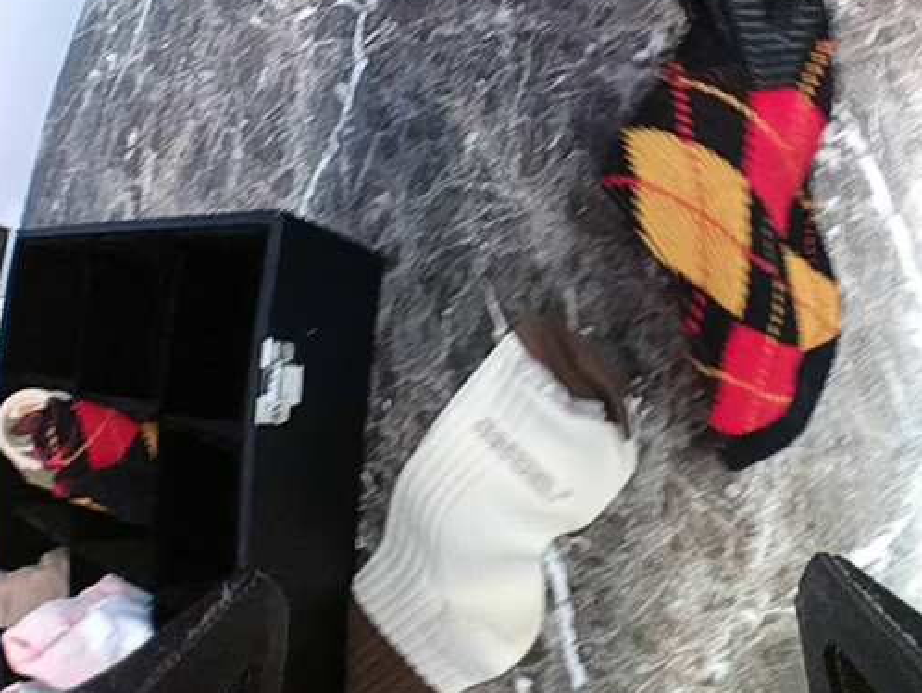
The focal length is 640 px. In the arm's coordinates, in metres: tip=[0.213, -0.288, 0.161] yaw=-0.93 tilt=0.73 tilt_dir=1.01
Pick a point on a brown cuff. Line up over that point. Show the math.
Brown cuff: pixel (382, 680)
Where the gripper would land: (662, 502)
Offset right in the picture ≈ -0.124 m
Offset up in the picture ≈ -0.088 m
Picture right, in the arm's axes = (cos(yaw), sin(yaw)) = (cos(-0.93), sin(-0.93)) = (0.598, -0.802)
Picture up, in the arm's axes = (-sin(yaw), cos(yaw)) = (0.802, 0.598)
Move = offset right × picture right + offset up × picture up = -0.124 × (0.598, -0.802) + (-0.088) × (0.802, 0.598) = (-0.145, 0.047) m
Target = tip + move = (0.213, -0.288) + (-0.145, 0.047) = (0.068, -0.241) m
Length of the move = √((-0.145)² + 0.047²) = 0.152 m
Lined up already (within 0.02 m)? 0.152 ≥ 0.02, so no
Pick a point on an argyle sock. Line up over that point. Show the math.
Argyle sock: pixel (706, 171)
Where the gripper would land: (662, 502)
Offset right in the picture ≈ 0.027 m
Offset up in the picture ≈ 0.092 m
Picture right, in the arm's axes = (cos(yaw), sin(yaw)) = (cos(-0.93), sin(-0.93)) = (0.598, -0.802)
Picture up, in the arm's axes = (-sin(yaw), cos(yaw)) = (0.802, 0.598)
Move = offset right × picture right + offset up × picture up = 0.027 × (0.598, -0.802) + 0.092 × (0.802, 0.598) = (0.090, 0.033) m
Target = tip + move = (0.213, -0.288) + (0.090, 0.033) = (0.303, -0.255) m
Length of the move = √(0.090² + 0.033²) = 0.096 m
Lined up already (within 0.02 m)? 0.096 ≥ 0.02, so no
